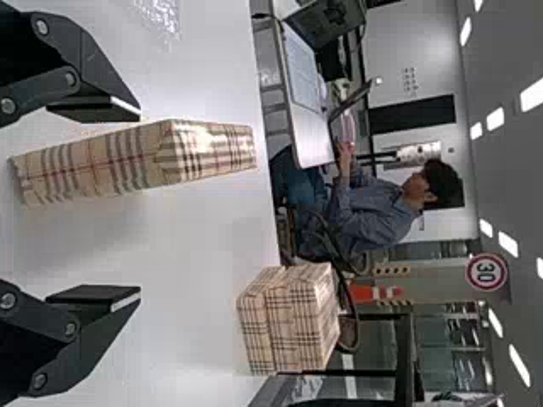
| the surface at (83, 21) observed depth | 0.9 feet |
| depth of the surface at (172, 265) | 1.1 feet |
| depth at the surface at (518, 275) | 17.6 feet |
